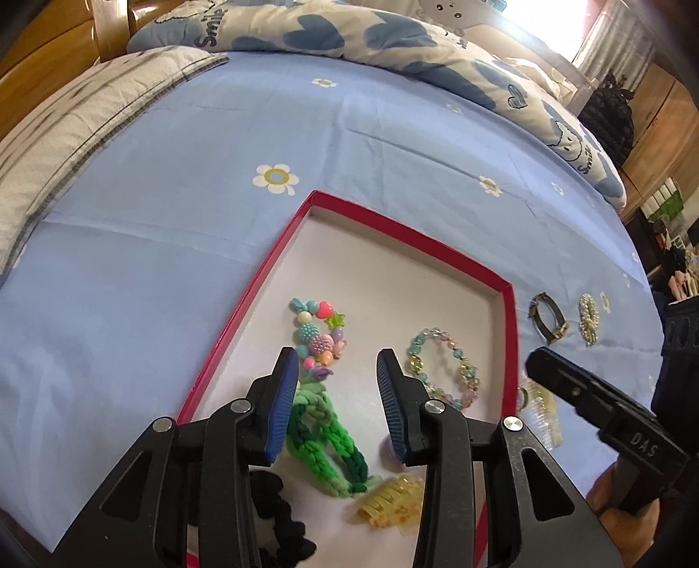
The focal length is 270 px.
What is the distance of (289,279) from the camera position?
0.20 metres

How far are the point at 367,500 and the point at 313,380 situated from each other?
0.09 m

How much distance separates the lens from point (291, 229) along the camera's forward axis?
199 millimetres

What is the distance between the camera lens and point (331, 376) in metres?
0.17

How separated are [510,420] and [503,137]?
703mm

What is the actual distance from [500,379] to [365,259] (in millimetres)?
158

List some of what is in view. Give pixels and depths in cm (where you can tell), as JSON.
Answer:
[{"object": "blue flowered bed", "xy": [175, 227], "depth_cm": 19.8}, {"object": "green braided band", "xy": [326, 433]}, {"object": "red-rimmed tray", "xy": [509, 306], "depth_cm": 21.7}, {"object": "colorful bead bracelet", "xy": [321, 337]}]

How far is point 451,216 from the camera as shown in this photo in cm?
28.6

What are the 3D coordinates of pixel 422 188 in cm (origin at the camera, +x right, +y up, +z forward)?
(10.2, 11.8, 29.7)

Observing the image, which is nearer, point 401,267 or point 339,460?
point 339,460

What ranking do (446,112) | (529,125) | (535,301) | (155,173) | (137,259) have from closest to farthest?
(137,259), (155,173), (535,301), (446,112), (529,125)

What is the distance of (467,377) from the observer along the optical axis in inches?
7.31

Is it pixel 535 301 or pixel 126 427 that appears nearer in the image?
pixel 126 427

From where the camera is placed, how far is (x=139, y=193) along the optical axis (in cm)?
20.5

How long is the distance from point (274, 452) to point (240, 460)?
1.2cm

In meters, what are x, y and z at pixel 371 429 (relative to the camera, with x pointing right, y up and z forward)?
(0.022, -0.093, 0.159)

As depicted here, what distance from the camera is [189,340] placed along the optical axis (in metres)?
0.16

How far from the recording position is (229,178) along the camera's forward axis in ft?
0.78
